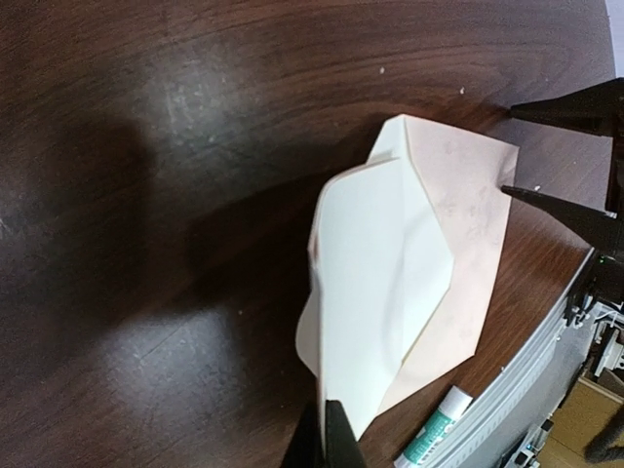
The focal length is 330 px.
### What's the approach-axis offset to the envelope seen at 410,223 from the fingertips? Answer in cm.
Close to 7.9 centimetres.

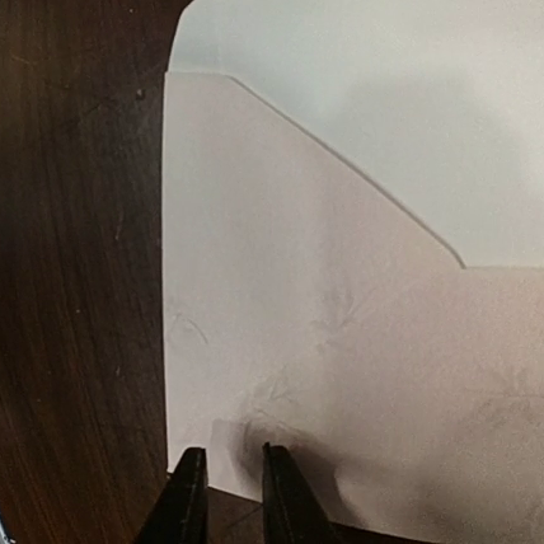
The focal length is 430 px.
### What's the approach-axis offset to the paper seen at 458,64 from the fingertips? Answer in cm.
Close to 1.9 centimetres.

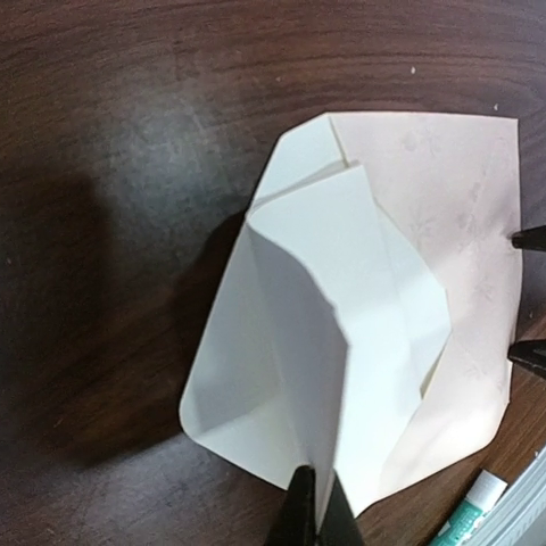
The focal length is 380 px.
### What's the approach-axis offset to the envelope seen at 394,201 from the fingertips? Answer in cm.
Close to 6.8 centimetres.

